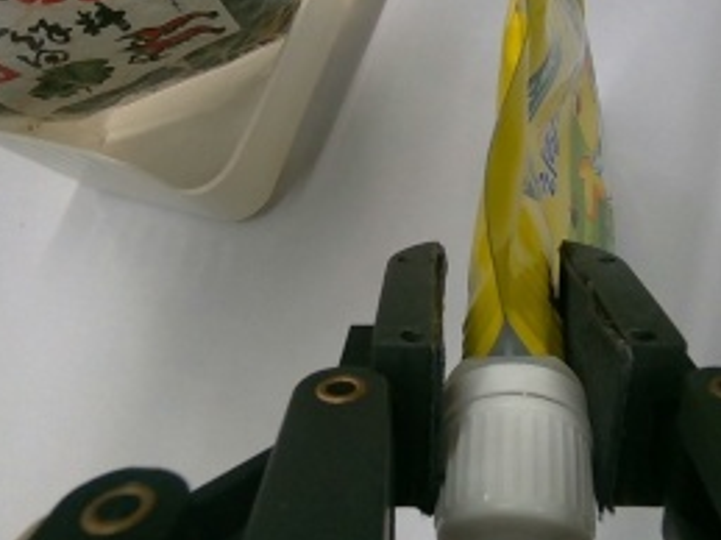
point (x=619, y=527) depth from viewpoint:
0.226 metres.
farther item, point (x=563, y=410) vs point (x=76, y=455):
Point (x=76, y=455).
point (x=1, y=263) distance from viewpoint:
0.371 metres.
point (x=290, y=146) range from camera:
0.329 metres.
